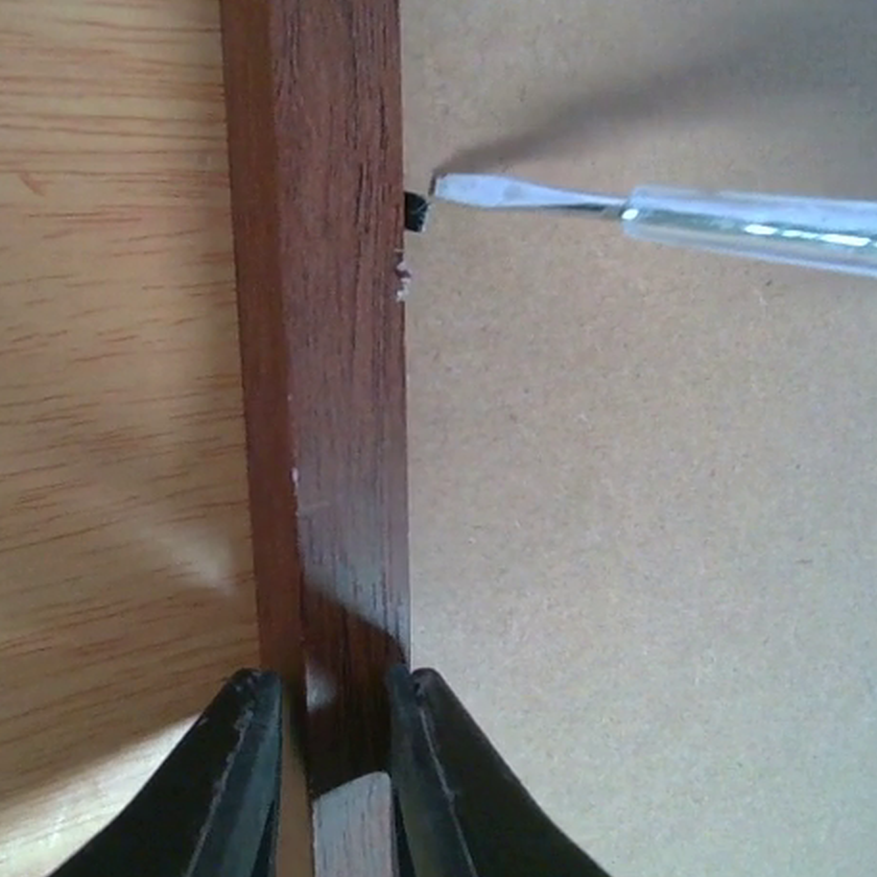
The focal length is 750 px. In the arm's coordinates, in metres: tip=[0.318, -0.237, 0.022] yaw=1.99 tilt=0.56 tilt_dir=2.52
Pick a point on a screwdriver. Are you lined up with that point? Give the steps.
Screwdriver: at (845, 237)
Spot straight below the gripper: (334, 709)
Gap right in the picture ≈ 0.101 m
Gap up in the picture ≈ 0.063 m
Picture right, in the arm's axes = (cos(yaw), sin(yaw)) = (cos(1.99), sin(1.99)) = (-0.407, 0.913)
Picture up, in the arm's axes = (-sin(yaw), cos(yaw)) = (-0.913, -0.407)
Move = gap right × picture right + gap up × picture up = 0.101 × (-0.407, 0.913) + 0.063 × (-0.913, -0.407) = (-0.099, 0.067) m
Goal = tip + move = (0.318, -0.237) + (-0.099, 0.067) = (0.219, -0.170) m
Distance to move = √((-0.099)² + 0.067²) = 0.120 m
Lined up (within 0.02 m)? 0.120 ≥ 0.02, so no
